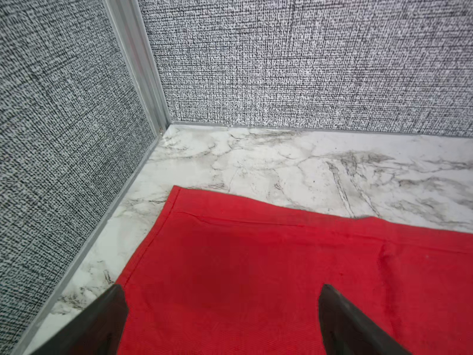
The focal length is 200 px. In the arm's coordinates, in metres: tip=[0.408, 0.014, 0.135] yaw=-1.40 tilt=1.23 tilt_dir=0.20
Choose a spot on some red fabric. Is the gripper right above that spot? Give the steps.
Red fabric: pixel (233, 261)
Spot straight below the gripper: (228, 337)
Offset right in the picture ≈ 0.009 m
Offset up in the picture ≈ 0.069 m
Picture right, in the arm's axes = (cos(yaw), sin(yaw)) = (cos(-1.40), sin(-1.40)) = (0.170, -0.985)
Picture up, in the arm's axes = (-sin(yaw), cos(yaw)) = (0.985, 0.170)
Move = offset right × picture right + offset up × picture up = 0.009 × (0.170, -0.985) + 0.069 × (0.985, 0.170) = (0.069, 0.003) m
Target = tip + move = (0.408, 0.014) + (0.069, 0.003) = (0.477, 0.017) m
Distance to move = √(0.069² + 0.003²) = 0.069 m
Lined up (within 0.02 m)? 0.069 ≥ 0.02, so no
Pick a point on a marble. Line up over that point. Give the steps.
Marble: pixel (416, 180)
Spot straight below the gripper: (228, 337)
Offset right in the picture ≈ 0.283 m
Offset up in the picture ≈ 0.170 m
Picture right, in the arm's axes = (cos(yaw), sin(yaw)) = (cos(-1.40), sin(-1.40)) = (0.170, -0.985)
Picture up, in the arm's axes = (-sin(yaw), cos(yaw)) = (0.985, 0.170)
Move = offset right × picture right + offset up × picture up = 0.283 × (0.170, -0.985) + 0.170 × (0.985, 0.170) = (0.216, -0.250) m
Target = tip + move = (0.408, 0.014) + (0.216, -0.250) = (0.624, -0.236) m
Distance to move = √(0.216² + (-0.250)²) = 0.330 m
Lined up already (within 0.02 m)? 0.330 ≥ 0.02, so no
